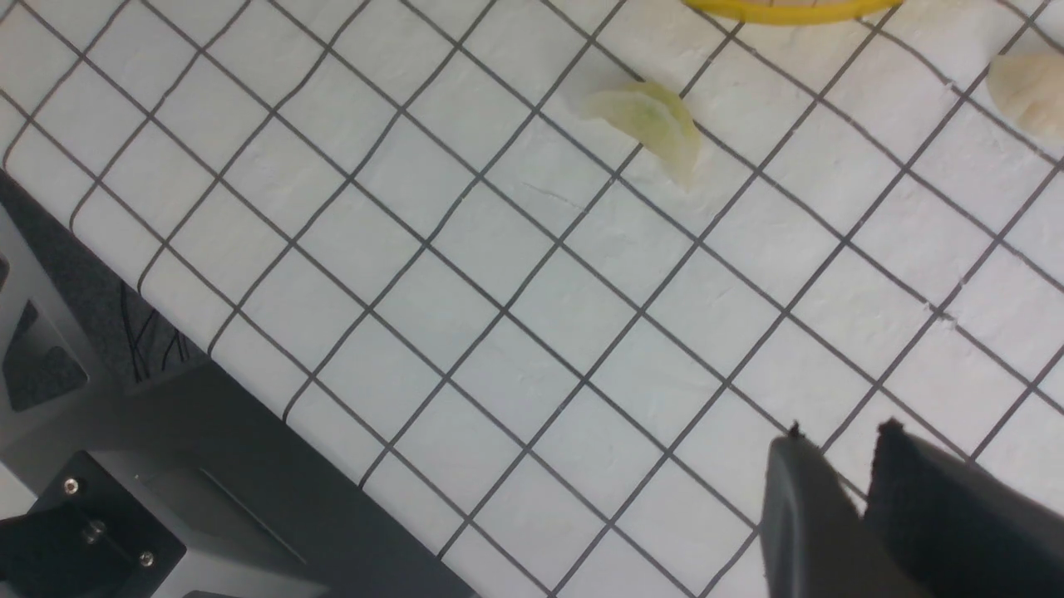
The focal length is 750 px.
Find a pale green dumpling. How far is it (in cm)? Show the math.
Location: (647, 120)
Opposite edges: (608, 90), (700, 156)
Size in the image = √((700 - 608)² + (156 - 90)²) = 113 px
Physical size ≈ 5.0 cm
Distance = focal length × physical size / size in the image = 750 × 5.0 / 113 = 33.2 cm
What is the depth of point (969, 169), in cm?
32.7
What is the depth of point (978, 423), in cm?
31.8
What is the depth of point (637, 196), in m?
0.342
